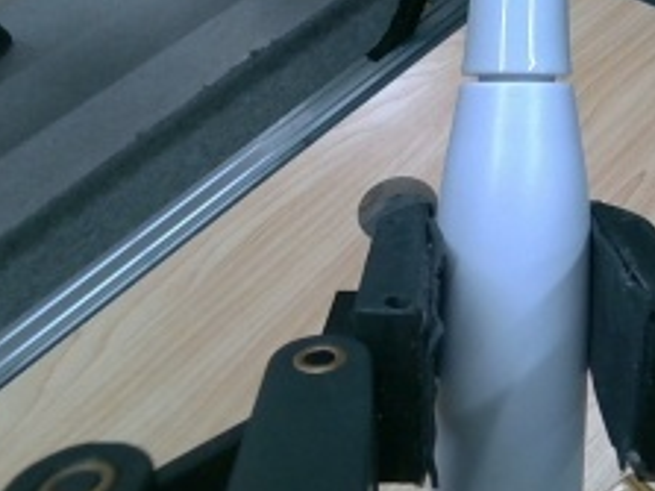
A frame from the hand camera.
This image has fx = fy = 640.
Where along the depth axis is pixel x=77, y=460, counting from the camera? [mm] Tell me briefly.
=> Looks like 65 millimeters.
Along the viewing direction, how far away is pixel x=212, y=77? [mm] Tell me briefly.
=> Close to 1449 millimeters.
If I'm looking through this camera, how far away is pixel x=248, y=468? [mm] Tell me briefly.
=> 58 millimeters or so.
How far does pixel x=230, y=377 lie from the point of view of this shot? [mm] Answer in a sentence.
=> The camera is 351 millimeters from pixel x=230, y=377.
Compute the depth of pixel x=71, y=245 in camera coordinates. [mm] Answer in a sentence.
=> Pixel x=71, y=245 sits about 1308 millimeters away.
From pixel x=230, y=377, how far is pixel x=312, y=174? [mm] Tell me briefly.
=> Looks like 137 millimeters.
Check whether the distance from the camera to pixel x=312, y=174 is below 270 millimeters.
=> No
